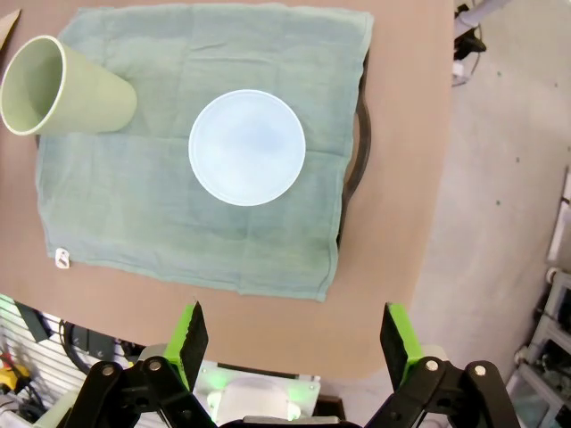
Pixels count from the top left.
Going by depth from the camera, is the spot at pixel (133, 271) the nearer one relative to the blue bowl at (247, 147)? no
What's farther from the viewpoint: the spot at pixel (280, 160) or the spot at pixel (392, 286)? spot at pixel (392, 286)
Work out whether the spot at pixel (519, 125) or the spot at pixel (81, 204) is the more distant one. spot at pixel (519, 125)
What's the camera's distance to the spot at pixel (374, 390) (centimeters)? 147.8
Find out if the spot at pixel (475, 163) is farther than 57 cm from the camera yes
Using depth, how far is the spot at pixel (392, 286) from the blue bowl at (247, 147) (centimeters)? 24.6
